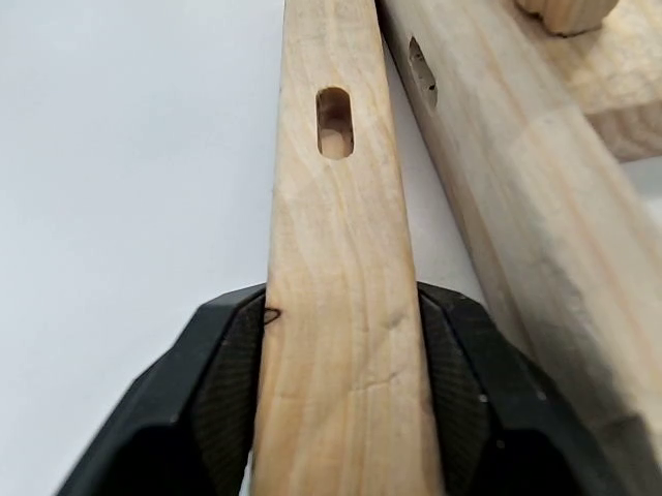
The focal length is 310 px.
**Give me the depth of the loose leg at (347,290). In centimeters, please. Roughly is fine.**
I'd estimate 8 cm.

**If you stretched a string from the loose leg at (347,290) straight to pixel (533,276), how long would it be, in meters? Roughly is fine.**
The distance is about 0.05 m.

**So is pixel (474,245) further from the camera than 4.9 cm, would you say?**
Yes

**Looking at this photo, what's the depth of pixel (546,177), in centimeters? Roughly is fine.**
About 7 cm from the camera.

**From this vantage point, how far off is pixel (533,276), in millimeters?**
76 mm, roughly.

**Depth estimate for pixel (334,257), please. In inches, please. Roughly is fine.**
About 3 in.

